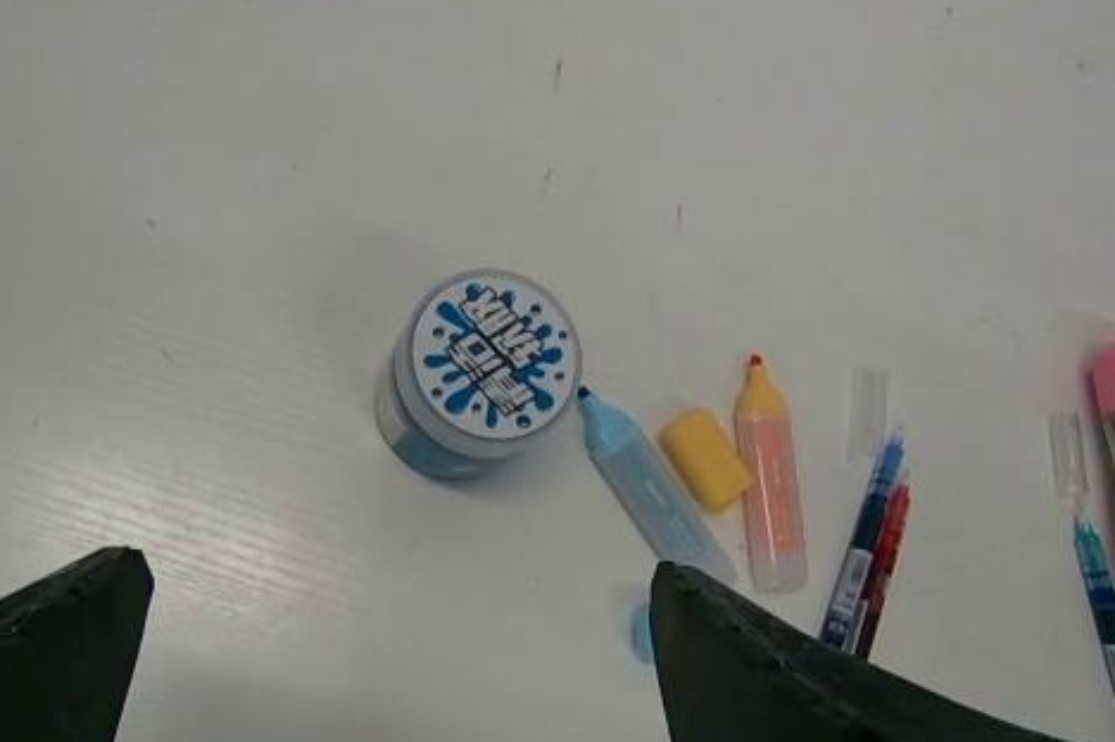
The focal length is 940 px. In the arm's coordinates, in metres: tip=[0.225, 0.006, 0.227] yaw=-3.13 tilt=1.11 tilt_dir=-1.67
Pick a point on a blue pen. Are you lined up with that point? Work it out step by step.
Blue pen: pixel (1087, 545)
Where the gripper would land if lowered vertically: (295, 635)
Error right in the image: about 0.366 m
Error up in the image: about 0.046 m
Image right, in the arm's axes = (cos(yaw), sin(yaw)) = (cos(-3.13), sin(-3.13)) = (-1.000, -0.012)
Image up, in the arm's axes = (-sin(yaw), cos(yaw)) = (0.012, -1.000)
Move = error right * image right + error up * image up = 0.366 * (-1.000, -0.012) + 0.046 * (0.012, -1.000) = (-0.365, -0.050) m
Goal = tip + move = (0.225, 0.006) + (-0.365, -0.050) = (-0.140, -0.044) m
Length of the move = sqrt((-0.365)^2 + (-0.050)^2) = 0.368 m
Lined up (within 0.02 m)? 0.368 >= 0.02, so no
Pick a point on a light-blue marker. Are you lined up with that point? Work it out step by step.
Light-blue marker: pixel (628, 462)
Where the gripper would land if lowered vertically: (295, 635)
Error right in the image: about 0.133 m
Error up in the image: about 0.072 m
Image right, in the arm's axes = (cos(yaw), sin(yaw)) = (cos(-3.13), sin(-3.13)) = (-1.000, -0.012)
Image up, in the arm's axes = (-sin(yaw), cos(yaw)) = (0.012, -1.000)
Move = error right * image right + error up * image up = 0.133 * (-1.000, -0.012) + 0.072 * (0.012, -1.000) = (-0.132, -0.074) m
Goal = tip + move = (0.225, 0.006) + (-0.132, -0.074) = (0.093, -0.068) m
Length of the move = sqrt((-0.132)^2 + (-0.074)^2) = 0.151 m
Lined up (within 0.02 m)? 0.151 >= 0.02, so no
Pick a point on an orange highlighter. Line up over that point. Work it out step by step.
Orange highlighter: pixel (766, 445)
Where the gripper would land if lowered vertically: (295, 635)
Error right in the image: about 0.196 m
Error up in the image: about 0.083 m
Image right, in the arm's axes = (cos(yaw), sin(yaw)) = (cos(-3.13), sin(-3.13)) = (-1.000, -0.012)
Image up, in the arm's axes = (-sin(yaw), cos(yaw)) = (0.012, -1.000)
Move = error right * image right + error up * image up = 0.196 * (-1.000, -0.012) + 0.083 * (0.012, -1.000) = (-0.195, -0.085) m
Goal = tip + move = (0.225, 0.006) + (-0.195, -0.085) = (0.030, -0.079) m
Length of the move = sqrt((-0.195)^2 + (-0.085)^2) = 0.213 m
Lined up before the move (within 0.02 m)? 0.213 >= 0.02, so no
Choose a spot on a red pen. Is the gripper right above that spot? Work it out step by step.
Red pen: pixel (887, 548)
Where the gripper would land if lowered vertically: (295, 635)
Error right in the image: about 0.259 m
Error up in the image: about 0.042 m
Image right, in the arm's axes = (cos(yaw), sin(yaw)) = (cos(-3.13), sin(-3.13)) = (-1.000, -0.012)
Image up, in the arm's axes = (-sin(yaw), cos(yaw)) = (0.012, -1.000)
Move = error right * image right + error up * image up = 0.259 * (-1.000, -0.012) + 0.042 * (0.012, -1.000) = (-0.258, -0.045) m
Goal = tip + move = (0.225, 0.006) + (-0.258, -0.045) = (-0.033, -0.039) m
Length of the move = sqrt((-0.258)^2 + (-0.045)^2) = 0.262 m
Lined up (within 0.02 m)? 0.262 >= 0.02, so no
